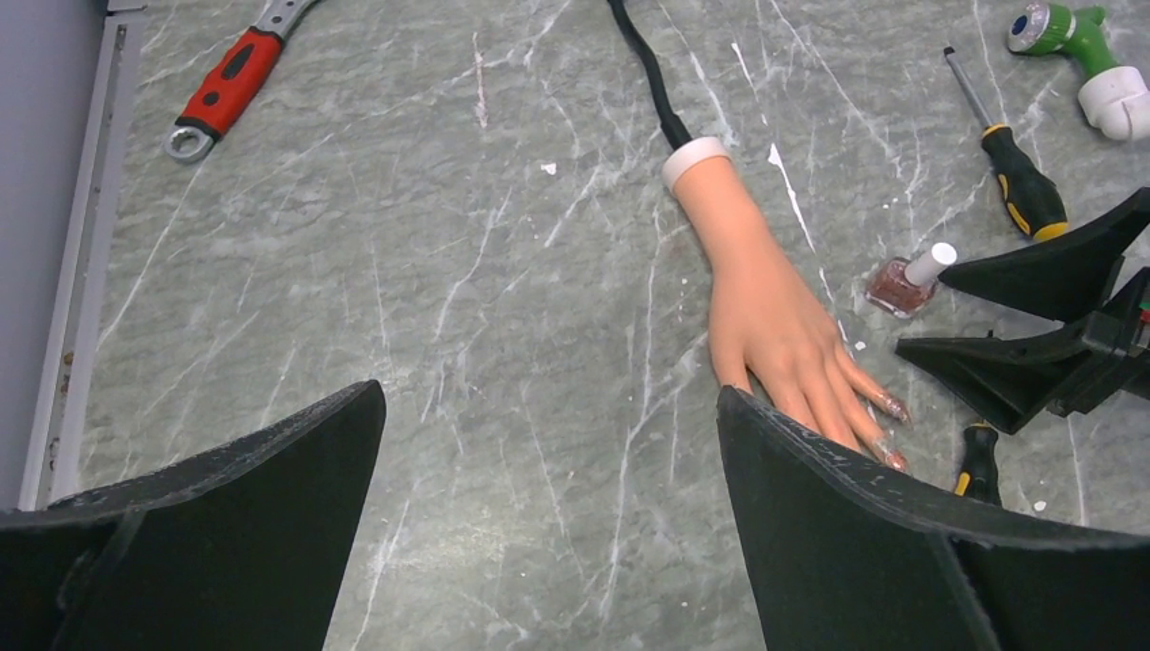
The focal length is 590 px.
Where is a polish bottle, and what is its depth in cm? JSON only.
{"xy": [903, 284], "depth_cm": 38.4}
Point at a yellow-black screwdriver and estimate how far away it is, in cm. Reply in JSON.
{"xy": [1032, 200], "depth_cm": 42.0}
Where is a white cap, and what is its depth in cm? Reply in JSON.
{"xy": [932, 263], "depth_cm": 35.7}
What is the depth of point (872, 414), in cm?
38.3
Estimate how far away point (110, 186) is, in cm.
44.1
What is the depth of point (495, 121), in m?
0.468
